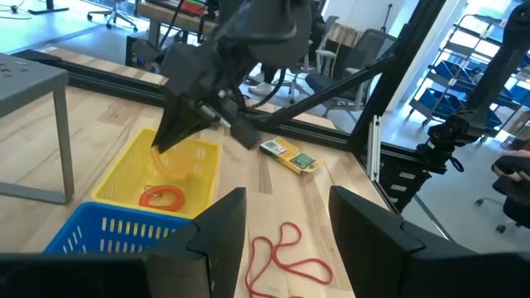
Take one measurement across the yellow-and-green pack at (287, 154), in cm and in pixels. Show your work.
True size: about 11.3 cm
Endpoints: (267, 141), (314, 171)
Apparent size = sqrt((314 - 267)^2 + (171 - 141)^2) = 56 px
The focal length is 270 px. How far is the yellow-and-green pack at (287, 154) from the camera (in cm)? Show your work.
Distance from the camera = focal length * true size / apparent size = 270 * 11.3 / 56 = 54.5 cm
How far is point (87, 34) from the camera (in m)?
3.30
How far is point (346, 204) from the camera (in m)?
0.09
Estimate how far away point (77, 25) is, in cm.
346.2
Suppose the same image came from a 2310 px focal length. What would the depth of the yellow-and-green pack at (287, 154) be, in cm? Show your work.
Distance from the camera = focal length * true size / apparent size = 2310 * 11.3 / 56 = 466.1 cm
